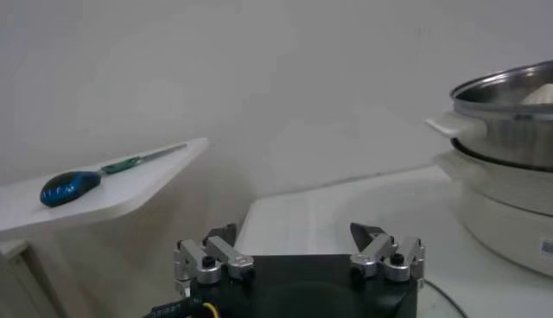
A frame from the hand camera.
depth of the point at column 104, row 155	755 mm
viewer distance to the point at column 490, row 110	324 mm
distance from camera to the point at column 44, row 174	788 mm
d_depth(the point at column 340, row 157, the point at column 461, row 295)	377 mm
